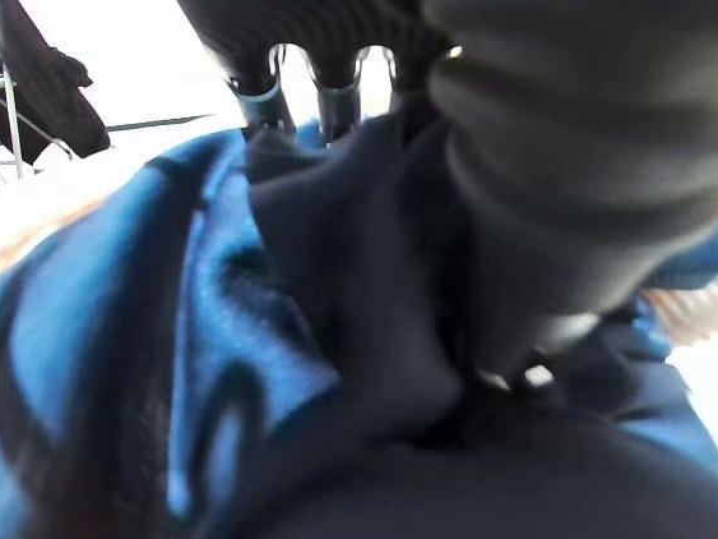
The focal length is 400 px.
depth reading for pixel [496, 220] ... 64 mm.
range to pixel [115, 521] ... 63 mm.
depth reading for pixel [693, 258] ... 102 mm.
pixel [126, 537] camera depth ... 62 mm.
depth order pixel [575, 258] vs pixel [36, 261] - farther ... Pixel [36, 261].
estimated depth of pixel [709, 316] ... 105 mm.
